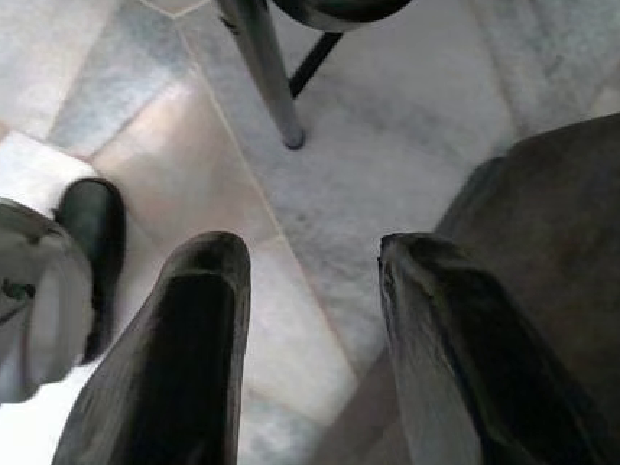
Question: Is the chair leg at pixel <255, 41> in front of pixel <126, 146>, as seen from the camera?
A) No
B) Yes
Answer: B

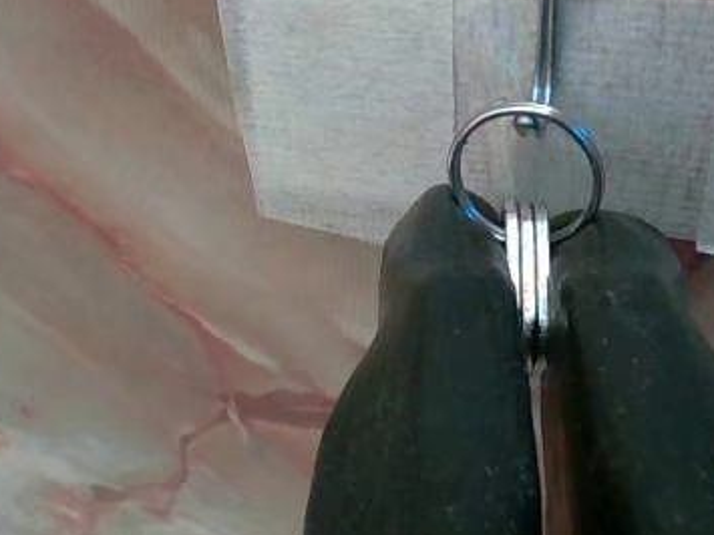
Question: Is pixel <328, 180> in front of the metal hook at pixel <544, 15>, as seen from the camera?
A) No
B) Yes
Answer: A

